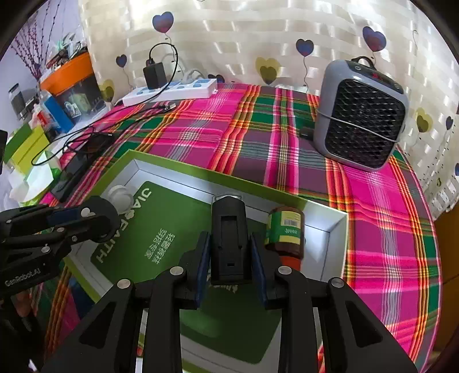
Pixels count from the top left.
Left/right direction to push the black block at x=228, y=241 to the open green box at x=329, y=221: right.
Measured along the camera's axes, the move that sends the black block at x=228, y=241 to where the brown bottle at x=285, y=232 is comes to 3.9 centimetres to the right, 0.4 centimetres up and 0.4 centimetres forward.
